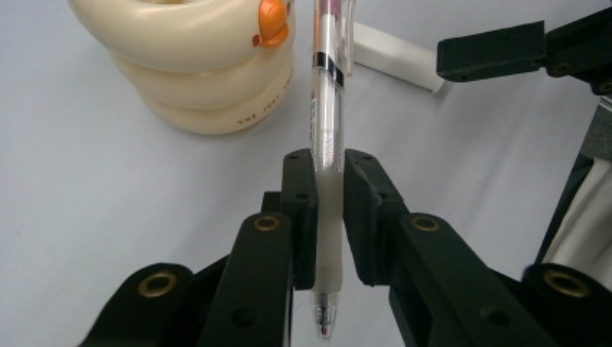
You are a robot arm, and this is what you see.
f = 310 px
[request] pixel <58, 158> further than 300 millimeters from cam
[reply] no
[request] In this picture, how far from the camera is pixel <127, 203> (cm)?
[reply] 19.0 centimeters
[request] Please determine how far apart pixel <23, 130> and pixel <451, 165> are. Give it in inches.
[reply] 11.1 inches
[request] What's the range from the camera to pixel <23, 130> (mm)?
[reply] 199 millimeters
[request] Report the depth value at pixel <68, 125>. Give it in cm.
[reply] 20.2 centimeters
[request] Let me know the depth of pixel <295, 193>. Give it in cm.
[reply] 8.7 centimeters
